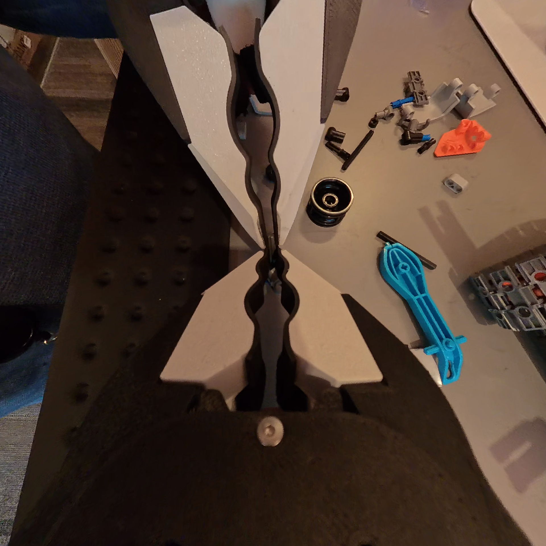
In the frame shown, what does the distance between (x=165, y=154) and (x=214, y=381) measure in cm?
16.8

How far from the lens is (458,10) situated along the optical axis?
24.6 centimetres

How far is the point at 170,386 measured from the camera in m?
0.062

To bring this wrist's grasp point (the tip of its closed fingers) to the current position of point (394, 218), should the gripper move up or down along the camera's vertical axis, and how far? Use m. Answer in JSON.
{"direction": "up", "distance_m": 0.028}

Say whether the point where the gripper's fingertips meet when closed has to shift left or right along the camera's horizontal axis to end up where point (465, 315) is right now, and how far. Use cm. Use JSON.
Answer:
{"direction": "right", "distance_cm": 13.5}

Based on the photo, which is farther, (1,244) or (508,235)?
(508,235)

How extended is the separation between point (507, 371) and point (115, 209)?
0.284 meters

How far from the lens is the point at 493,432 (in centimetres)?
14.3

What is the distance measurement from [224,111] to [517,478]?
10.08 inches

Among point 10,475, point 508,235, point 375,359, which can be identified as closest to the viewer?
point 375,359

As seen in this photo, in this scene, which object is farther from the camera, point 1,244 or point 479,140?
point 479,140

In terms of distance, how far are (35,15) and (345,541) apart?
35.2 cm

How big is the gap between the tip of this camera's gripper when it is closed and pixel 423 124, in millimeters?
179

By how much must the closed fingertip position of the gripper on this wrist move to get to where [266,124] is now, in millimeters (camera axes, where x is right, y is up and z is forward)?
(-7, 117, 50)

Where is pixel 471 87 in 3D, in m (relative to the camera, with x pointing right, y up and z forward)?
(0.162, 0.152, 0.187)

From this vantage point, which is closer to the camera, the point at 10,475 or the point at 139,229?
the point at 139,229

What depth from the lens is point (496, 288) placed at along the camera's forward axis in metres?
0.141

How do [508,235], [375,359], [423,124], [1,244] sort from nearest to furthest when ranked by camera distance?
[375,359] < [1,244] < [508,235] < [423,124]

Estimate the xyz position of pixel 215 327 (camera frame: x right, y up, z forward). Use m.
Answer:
(-0.020, -0.019, 0.079)

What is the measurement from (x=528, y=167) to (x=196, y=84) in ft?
0.881

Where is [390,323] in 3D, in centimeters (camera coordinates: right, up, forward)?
(8.2, -3.5, 15.9)

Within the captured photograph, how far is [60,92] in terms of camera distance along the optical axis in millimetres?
1585

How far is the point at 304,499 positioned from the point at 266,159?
8.02 inches

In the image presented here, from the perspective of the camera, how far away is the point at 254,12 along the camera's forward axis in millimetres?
94

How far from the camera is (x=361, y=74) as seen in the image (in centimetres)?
22.0

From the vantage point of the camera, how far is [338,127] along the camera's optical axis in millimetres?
203

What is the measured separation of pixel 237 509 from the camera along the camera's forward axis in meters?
0.039
